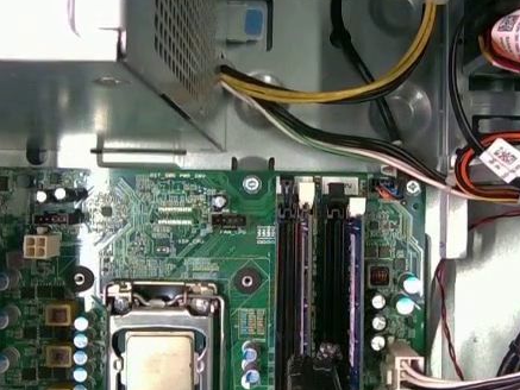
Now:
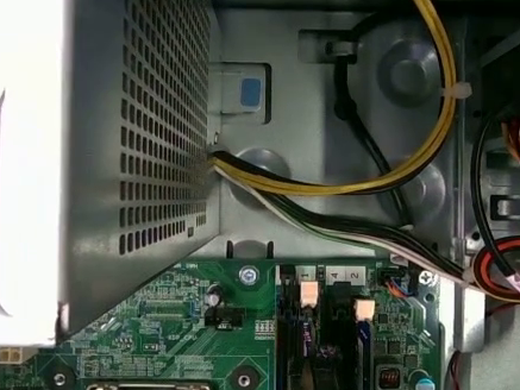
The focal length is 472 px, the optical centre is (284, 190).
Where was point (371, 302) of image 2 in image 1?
[363, 201]
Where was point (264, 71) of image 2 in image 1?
[266, 4]
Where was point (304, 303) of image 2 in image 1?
[302, 202]
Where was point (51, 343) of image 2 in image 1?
[113, 56]
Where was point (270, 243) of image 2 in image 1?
[271, 158]
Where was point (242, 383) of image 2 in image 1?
[245, 283]
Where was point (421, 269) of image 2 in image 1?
[409, 177]
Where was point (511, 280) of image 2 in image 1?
[483, 156]
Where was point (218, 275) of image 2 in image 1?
[223, 184]
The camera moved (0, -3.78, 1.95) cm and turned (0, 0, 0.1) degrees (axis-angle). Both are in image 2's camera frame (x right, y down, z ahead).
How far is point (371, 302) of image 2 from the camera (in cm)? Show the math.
Same point in image 1: (363, 201)
Lens distortion: small
With the camera's turn undone = (363, 201) rotated by (0, 0, -0.1) degrees = (363, 201)
Disparity in y = 201 − 302 = -101 px
Pixels from centre = 201 − 190 = 11 px
Depth = (focal length × move down − pixels from centre × move ahead) ÷ disparity = (472 × (-3.78) − 11 × 1.95) ÷ (-101) = (-1784.16 − 21.45) ÷ (-101) = -1805.61 ÷ (-101) = 17.9 cm
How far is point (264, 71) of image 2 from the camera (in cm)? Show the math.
Same point in image 1: (266, 4)
Lens distortion: small
With the camera's turn undone = (266, 4) rotated by (0, 0, -0.1) degrees = (266, 4)
Disparity in y = 4 − 71 = -67 px
Pixels from centre = 4 − 190 = -186 px
Depth = (focal length × move down − pixels from centre × move ahead) ÷ disparity = (472 × (-3.78) − (-186) × 1.95) ÷ (-67) = (-1784.16 − (-362.7)) ÷ (-67) = -1421.46 ÷ (-67) = 21.2 cm
